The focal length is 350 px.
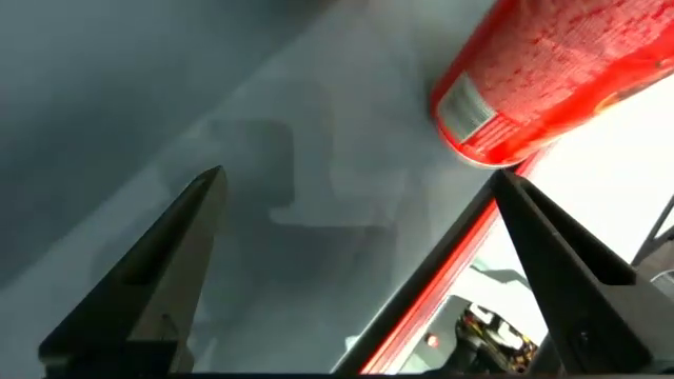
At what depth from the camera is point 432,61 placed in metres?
0.207

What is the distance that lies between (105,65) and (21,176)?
0.234 feet

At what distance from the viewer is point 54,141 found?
6.96 inches

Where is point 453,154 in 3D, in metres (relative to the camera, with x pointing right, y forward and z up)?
(0.065, 0.192, 0.022)

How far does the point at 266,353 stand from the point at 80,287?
0.093m

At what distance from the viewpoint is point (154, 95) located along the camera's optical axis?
18.7cm

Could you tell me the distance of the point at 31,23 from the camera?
0.191 meters

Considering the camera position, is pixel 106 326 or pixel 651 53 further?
pixel 651 53

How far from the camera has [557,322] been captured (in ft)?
0.300

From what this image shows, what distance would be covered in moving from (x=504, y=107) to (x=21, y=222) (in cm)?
23.0

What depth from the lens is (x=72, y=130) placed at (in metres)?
0.179

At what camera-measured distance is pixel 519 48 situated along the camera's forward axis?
123mm

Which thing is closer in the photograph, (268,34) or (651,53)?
(651,53)

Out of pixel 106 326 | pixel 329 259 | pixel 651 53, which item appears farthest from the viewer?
pixel 329 259

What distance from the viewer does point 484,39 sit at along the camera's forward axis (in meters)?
0.138

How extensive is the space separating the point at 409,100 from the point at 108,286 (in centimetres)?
17.1

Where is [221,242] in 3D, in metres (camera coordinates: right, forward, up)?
(-0.056, 0.171, -0.024)

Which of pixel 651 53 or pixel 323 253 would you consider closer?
pixel 651 53

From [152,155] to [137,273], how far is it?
0.373ft

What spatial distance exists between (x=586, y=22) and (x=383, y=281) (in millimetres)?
128

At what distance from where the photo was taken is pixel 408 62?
20.5cm

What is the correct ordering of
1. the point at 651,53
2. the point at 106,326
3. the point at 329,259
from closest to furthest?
1. the point at 106,326
2. the point at 651,53
3. the point at 329,259

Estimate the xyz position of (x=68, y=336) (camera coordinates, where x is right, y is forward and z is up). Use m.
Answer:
(-0.051, 0.066, -0.027)
